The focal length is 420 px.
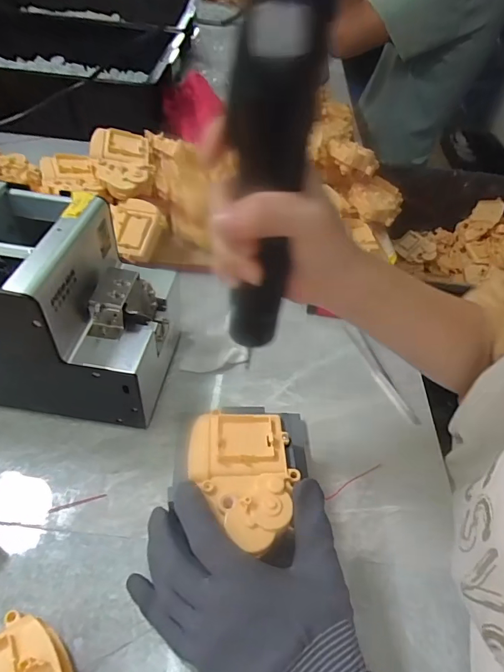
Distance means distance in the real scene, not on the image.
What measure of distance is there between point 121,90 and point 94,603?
29.22 inches

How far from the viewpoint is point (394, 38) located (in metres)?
0.854

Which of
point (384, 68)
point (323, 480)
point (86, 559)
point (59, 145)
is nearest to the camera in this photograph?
point (86, 559)

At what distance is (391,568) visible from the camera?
30.6cm

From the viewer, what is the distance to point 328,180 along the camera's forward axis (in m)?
0.609

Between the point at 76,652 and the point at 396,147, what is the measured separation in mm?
1137

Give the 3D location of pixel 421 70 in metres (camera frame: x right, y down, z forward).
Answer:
(0.359, -0.560, 0.889)

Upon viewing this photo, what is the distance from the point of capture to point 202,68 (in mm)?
1105

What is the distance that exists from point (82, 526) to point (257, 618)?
0.504 feet

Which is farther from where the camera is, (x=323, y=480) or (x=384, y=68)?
(x=384, y=68)

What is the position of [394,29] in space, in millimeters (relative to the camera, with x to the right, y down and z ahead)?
(282, -605, 832)

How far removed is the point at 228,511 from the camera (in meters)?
0.266

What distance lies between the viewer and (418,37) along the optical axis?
0.846m

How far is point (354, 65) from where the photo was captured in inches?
44.70

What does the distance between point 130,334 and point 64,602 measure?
0.615 ft

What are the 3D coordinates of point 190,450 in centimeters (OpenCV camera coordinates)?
(-4.4, 8.2, 30.1)

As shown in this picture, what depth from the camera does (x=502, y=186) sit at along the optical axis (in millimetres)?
922

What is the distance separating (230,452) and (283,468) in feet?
0.126

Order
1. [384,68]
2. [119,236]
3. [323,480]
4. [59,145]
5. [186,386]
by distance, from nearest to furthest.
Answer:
[323,480] < [186,386] < [119,236] < [59,145] < [384,68]

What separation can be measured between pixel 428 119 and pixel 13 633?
1.156 m

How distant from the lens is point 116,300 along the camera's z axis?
0.327 meters

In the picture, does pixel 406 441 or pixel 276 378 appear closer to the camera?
pixel 406 441

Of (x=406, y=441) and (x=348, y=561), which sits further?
(x=406, y=441)
